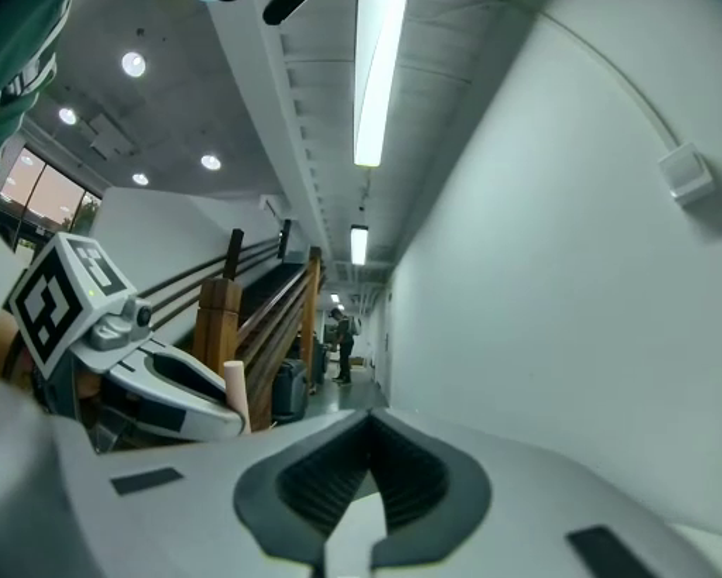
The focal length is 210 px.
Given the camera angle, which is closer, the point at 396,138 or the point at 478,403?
the point at 478,403

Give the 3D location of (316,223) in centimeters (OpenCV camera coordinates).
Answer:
(-55.0, -81.2, 257.8)

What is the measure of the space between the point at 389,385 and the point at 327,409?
955 mm

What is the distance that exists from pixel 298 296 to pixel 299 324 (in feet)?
1.599

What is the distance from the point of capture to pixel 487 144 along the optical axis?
32.85 inches

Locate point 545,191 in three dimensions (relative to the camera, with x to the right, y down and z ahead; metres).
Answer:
(0.568, -0.318, 0.509)

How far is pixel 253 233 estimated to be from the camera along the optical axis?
12.368 ft

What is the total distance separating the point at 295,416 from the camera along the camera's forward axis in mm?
2153

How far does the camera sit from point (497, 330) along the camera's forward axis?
2.409ft

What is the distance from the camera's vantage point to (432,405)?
129.9 cm

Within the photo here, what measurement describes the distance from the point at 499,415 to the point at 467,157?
131.4cm

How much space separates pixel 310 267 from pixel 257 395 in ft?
6.456

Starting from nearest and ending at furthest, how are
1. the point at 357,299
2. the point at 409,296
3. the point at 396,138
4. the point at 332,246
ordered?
the point at 396,138
the point at 409,296
the point at 332,246
the point at 357,299

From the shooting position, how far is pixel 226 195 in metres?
2.855

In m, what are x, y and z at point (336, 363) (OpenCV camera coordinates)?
(-0.540, 1.587, 4.410)

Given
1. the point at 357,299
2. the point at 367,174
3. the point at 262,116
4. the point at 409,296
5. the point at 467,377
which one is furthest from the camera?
the point at 357,299

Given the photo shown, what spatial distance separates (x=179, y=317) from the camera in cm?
220.8

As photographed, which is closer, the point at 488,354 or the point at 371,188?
the point at 488,354

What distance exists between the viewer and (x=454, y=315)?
114.4 cm

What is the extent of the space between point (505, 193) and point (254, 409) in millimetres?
2145

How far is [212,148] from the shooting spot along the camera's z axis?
2019 mm

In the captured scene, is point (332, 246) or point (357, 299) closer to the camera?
point (332, 246)

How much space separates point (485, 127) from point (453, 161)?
436 millimetres
